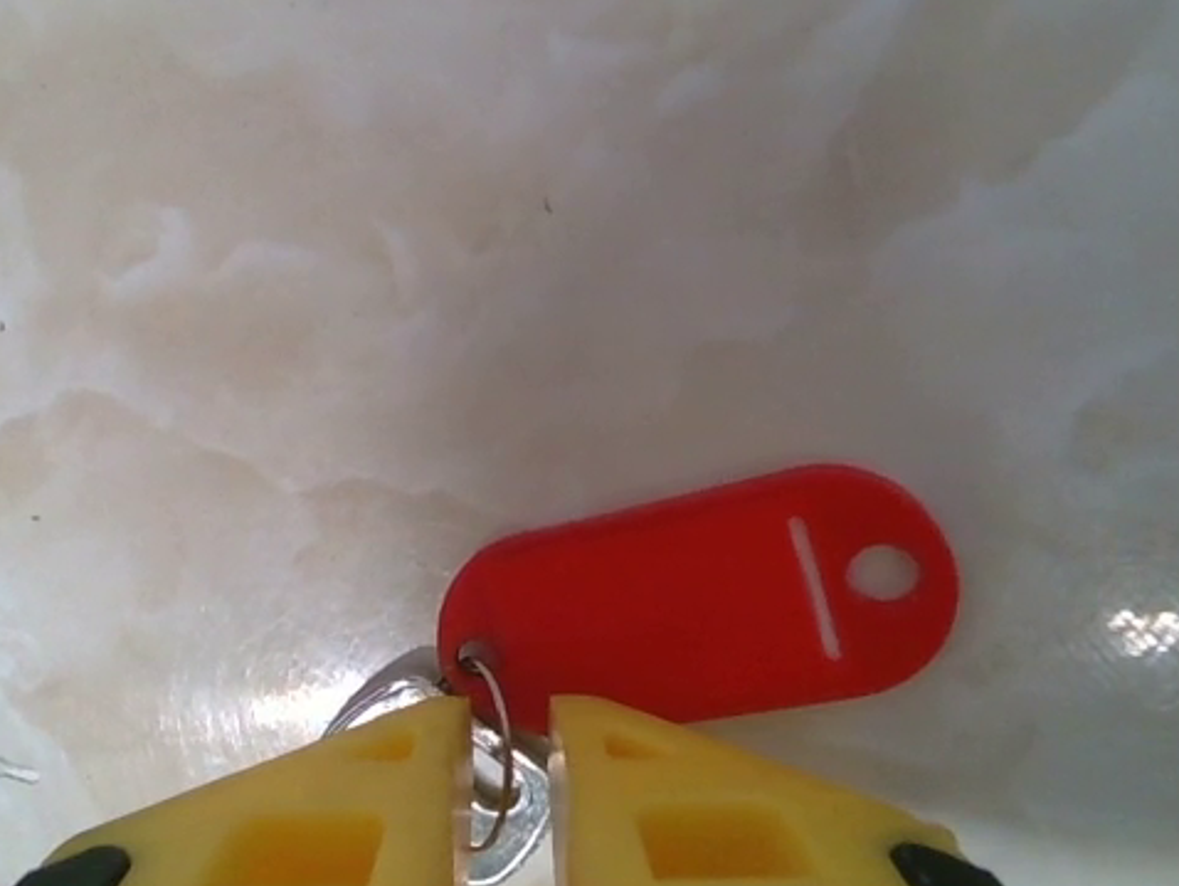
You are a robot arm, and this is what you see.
width of the bright red oval plastic tag @ (x=704, y=600)	2.1 centimetres
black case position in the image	can't see any black case
